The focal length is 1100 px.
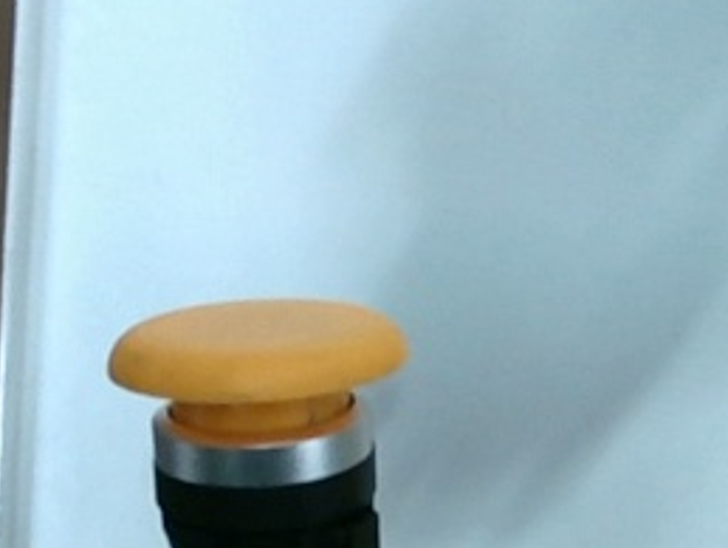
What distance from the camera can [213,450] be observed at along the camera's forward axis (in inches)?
5.21

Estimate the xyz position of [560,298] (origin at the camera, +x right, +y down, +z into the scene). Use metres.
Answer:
(0.041, 0.005, 0.229)

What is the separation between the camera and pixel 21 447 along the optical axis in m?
0.231

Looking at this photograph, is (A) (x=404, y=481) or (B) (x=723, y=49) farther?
(A) (x=404, y=481)

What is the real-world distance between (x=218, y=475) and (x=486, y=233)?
0.108m

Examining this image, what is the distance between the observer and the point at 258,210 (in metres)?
0.227

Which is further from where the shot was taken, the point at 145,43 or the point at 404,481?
the point at 404,481

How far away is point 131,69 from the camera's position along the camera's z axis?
0.220 meters

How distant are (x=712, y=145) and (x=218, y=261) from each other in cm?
10.3

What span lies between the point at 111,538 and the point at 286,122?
0.100 meters

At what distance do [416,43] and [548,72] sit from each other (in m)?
0.027

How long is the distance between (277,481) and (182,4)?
0.118m

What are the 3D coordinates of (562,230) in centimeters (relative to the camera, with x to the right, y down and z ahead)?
(4.1, -0.9, 22.5)

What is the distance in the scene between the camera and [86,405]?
23.4cm

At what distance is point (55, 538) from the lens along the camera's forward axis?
0.239 metres

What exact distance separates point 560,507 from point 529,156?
7.8 cm

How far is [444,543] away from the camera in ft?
0.803

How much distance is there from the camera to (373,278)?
0.228 meters

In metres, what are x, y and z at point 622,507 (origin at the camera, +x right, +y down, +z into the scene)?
(0.057, 0.051, 0.241)

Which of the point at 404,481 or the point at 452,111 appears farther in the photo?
the point at 404,481

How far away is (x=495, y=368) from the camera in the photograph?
0.233 meters
